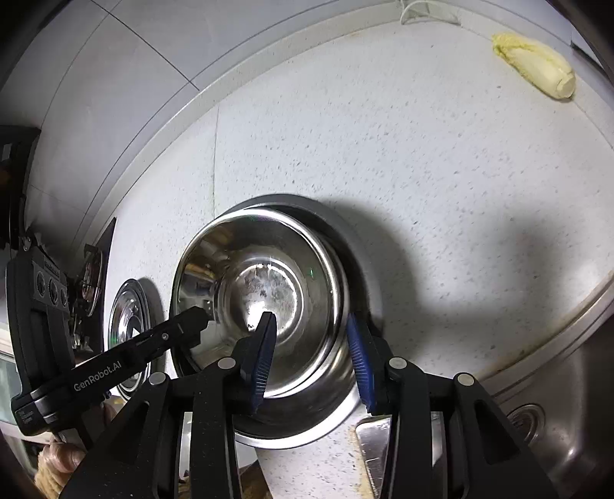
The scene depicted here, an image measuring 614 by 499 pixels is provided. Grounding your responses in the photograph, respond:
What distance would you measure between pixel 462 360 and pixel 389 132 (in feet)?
0.71

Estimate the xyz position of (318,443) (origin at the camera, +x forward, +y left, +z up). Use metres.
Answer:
(0.142, -0.010, -0.144)

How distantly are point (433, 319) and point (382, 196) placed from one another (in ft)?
0.35

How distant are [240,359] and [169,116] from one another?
1.926 feet

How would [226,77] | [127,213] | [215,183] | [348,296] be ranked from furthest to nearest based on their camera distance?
[127,213]
[226,77]
[215,183]
[348,296]

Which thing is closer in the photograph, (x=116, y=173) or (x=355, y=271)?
(x=355, y=271)

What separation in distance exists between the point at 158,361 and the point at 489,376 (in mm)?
365

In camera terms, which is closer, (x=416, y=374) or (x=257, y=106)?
(x=416, y=374)

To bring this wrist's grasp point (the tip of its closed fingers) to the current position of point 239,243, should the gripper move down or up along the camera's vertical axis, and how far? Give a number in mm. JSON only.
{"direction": "up", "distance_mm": 50}

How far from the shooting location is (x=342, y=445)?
0.13 meters

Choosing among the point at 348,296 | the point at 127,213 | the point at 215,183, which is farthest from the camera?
the point at 127,213

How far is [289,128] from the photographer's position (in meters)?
0.27

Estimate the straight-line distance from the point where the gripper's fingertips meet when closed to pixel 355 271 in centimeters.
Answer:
4.1

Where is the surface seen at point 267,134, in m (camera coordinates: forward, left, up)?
(0.282, 0.053, 0.172)

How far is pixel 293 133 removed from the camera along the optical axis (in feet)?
0.85

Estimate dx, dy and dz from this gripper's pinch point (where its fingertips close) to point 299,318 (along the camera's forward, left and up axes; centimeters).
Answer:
(4.3, 0.6, -0.8)

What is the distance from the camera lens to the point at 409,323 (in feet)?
0.48

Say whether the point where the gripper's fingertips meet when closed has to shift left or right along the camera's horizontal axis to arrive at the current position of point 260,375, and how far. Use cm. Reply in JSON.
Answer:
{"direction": "left", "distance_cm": 1.9}

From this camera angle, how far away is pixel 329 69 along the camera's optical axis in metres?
0.28

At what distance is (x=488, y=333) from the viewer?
118 mm

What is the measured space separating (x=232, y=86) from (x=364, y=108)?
34.7 cm

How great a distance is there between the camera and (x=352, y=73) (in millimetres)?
257

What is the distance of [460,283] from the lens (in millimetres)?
138

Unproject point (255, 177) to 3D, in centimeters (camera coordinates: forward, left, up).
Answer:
(26.2, 6.1, 10.0)

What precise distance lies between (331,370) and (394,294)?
69mm

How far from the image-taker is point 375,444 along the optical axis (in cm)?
11.8

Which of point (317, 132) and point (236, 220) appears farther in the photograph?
point (317, 132)
